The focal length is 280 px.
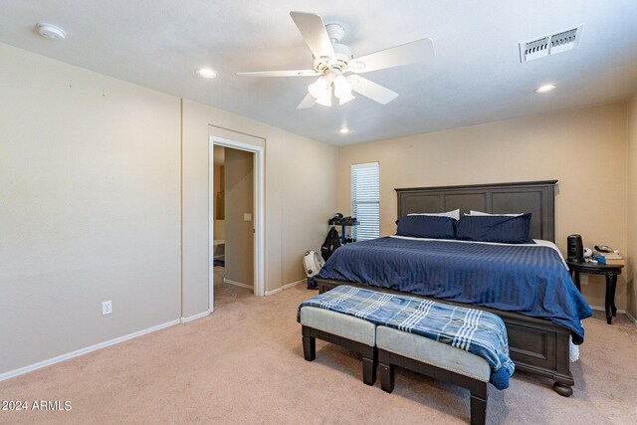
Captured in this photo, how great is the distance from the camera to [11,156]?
2145mm

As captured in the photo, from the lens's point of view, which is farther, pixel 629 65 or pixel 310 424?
pixel 629 65

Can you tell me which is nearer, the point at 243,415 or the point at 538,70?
the point at 243,415

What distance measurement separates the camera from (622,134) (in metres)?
3.32

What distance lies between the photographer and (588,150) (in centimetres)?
350

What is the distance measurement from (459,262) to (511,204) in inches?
86.4

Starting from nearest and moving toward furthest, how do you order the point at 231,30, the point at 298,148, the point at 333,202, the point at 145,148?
the point at 231,30, the point at 145,148, the point at 298,148, the point at 333,202

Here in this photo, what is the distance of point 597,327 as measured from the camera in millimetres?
2924

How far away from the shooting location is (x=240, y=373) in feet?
7.11

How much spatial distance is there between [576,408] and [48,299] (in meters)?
3.93

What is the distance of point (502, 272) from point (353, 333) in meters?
1.27

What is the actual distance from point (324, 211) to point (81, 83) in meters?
3.80

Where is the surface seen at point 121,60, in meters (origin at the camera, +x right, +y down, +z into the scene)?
(-1.64, -1.27, 2.34)

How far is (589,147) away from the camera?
349cm

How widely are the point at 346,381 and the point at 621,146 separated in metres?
4.14

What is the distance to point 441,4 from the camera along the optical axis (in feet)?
5.65

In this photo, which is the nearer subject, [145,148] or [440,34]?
[440,34]

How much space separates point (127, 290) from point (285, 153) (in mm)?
2755

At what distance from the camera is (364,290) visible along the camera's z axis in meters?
2.65

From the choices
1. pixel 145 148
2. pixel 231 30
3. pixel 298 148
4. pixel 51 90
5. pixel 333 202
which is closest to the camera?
pixel 231 30

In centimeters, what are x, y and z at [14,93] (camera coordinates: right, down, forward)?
(-234, -92, 215)

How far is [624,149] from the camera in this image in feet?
10.9

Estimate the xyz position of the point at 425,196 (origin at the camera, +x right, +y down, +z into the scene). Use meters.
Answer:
(1.79, -0.27, 4.68)
